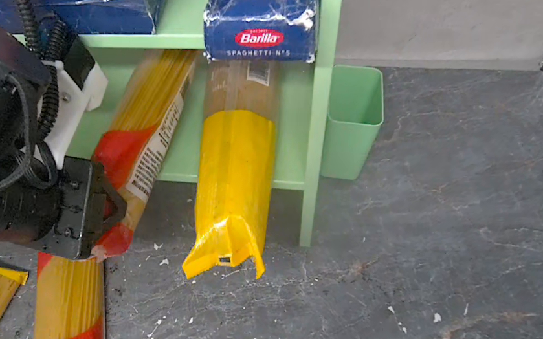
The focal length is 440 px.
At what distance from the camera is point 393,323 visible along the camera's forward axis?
47.4 cm

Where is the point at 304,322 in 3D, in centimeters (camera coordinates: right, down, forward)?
(3.4, 16.0, 47.2)

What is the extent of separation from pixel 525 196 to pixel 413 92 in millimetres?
205

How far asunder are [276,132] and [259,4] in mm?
187

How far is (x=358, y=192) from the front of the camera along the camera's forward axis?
1.895 feet

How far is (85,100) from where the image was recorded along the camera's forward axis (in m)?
0.306

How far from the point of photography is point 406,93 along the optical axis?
0.686 m

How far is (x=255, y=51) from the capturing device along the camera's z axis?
28.5cm

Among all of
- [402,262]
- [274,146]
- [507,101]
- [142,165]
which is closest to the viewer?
[142,165]

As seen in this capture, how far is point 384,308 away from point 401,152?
8.56 inches

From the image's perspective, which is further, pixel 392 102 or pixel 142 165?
pixel 392 102

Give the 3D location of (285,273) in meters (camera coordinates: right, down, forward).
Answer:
(0.013, 0.117, 0.506)

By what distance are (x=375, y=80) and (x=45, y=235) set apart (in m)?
0.420

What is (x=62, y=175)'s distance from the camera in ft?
0.937

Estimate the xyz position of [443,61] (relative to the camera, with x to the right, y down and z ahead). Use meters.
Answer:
(0.265, -0.153, 0.749)

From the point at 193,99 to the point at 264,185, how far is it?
155 millimetres

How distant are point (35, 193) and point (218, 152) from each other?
175 millimetres

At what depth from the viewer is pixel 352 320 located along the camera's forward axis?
0.475m

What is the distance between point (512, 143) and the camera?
62.9cm

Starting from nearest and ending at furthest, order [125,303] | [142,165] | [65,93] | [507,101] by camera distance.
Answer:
[65,93]
[142,165]
[125,303]
[507,101]

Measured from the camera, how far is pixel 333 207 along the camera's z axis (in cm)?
56.4

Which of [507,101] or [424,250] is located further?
[507,101]

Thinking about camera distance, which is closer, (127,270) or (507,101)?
(127,270)
